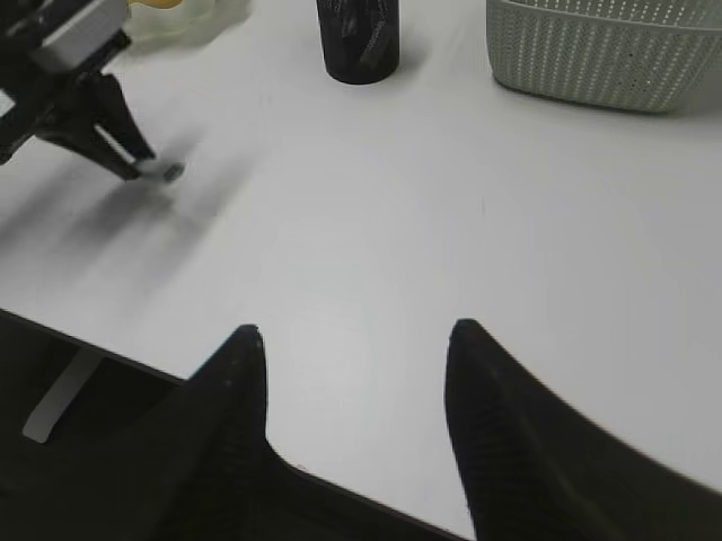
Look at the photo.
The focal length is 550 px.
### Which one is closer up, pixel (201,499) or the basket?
Pixel (201,499)

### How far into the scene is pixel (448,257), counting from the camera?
399 mm

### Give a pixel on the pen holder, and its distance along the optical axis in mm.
(359,41), 496 mm

